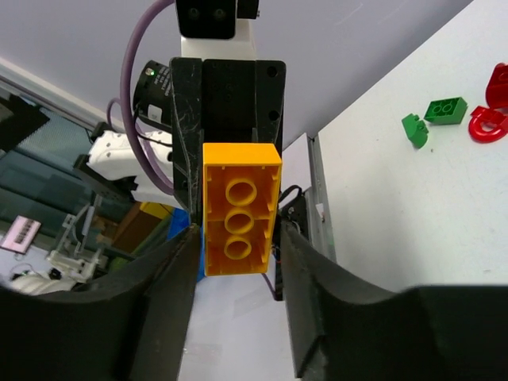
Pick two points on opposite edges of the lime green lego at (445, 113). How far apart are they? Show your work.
True size ≈ 3.9 cm
Opposite edges: (445, 99), (445, 124)
Size in pixels = 124 - 99 = 25 px
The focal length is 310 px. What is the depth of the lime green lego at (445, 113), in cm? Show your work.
Distance from the camera = focal length · true size / size in pixels = 310 · 3.9 / 25 = 48.4 cm
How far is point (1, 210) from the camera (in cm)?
405.9
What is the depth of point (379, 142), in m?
0.573
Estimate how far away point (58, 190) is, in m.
4.219
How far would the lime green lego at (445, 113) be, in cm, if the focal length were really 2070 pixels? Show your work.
Distance from the camera = focal length · true size / size in pixels = 2070 · 3.9 / 25 = 322.9 cm
